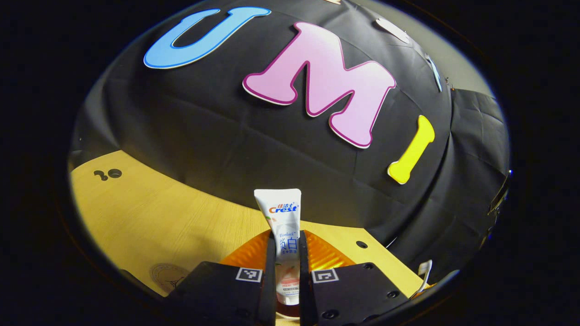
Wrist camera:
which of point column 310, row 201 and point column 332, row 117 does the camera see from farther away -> point column 310, row 201
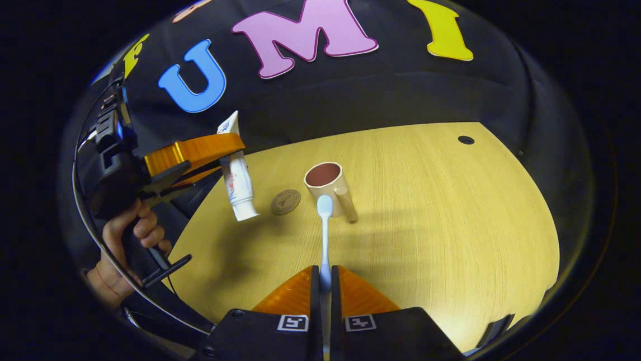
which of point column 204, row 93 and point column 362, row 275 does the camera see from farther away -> point column 204, row 93
